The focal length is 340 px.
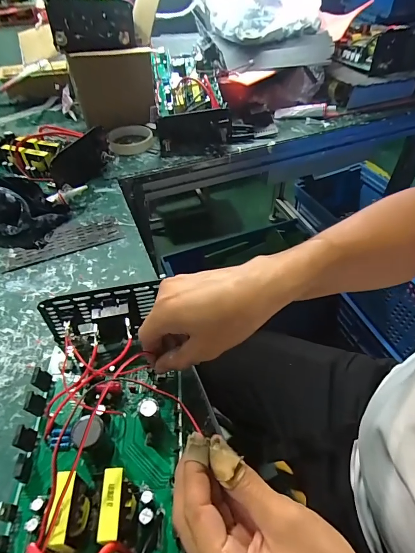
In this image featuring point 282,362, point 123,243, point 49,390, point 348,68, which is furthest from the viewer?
point 348,68

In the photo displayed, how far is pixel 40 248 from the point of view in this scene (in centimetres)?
44.2

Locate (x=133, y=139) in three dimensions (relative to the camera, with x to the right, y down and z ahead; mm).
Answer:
(-143, -265, 647)

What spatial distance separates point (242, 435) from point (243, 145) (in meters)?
0.50

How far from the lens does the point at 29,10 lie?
1.25 m

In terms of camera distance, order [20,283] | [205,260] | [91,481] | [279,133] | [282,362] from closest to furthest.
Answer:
[91,481], [20,283], [282,362], [279,133], [205,260]

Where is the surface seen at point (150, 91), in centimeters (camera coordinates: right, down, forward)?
(-10.5, -34.2, 62.1)

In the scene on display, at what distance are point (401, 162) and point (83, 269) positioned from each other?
83.1cm

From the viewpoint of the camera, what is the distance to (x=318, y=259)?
0.28 m

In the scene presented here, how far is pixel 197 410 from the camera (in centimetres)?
30.4

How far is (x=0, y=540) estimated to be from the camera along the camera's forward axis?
0.22m

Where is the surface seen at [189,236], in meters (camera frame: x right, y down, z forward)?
(-0.089, -0.194, 1.635)

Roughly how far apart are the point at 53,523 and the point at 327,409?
405 millimetres

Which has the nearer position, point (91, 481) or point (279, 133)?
point (91, 481)

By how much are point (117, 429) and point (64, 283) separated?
19.5 cm

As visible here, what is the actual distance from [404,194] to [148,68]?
0.47 meters

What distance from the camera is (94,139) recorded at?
53.4cm

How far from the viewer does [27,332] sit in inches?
14.03

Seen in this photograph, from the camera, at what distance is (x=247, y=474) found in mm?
215

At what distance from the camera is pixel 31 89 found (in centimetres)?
76.0

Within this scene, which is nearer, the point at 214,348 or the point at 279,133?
the point at 214,348

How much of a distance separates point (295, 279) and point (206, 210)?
1443 mm

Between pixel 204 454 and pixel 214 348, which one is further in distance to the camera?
pixel 214 348
